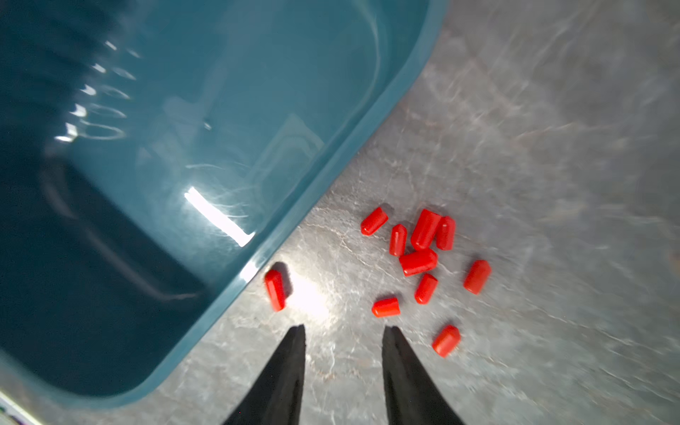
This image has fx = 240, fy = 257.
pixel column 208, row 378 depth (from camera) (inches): 7.1
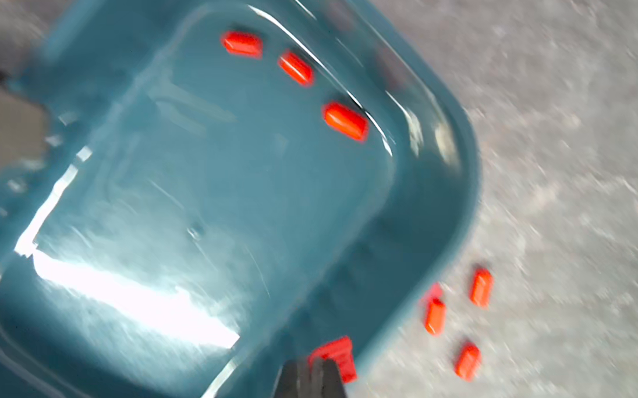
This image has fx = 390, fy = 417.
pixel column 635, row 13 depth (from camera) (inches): 9.0
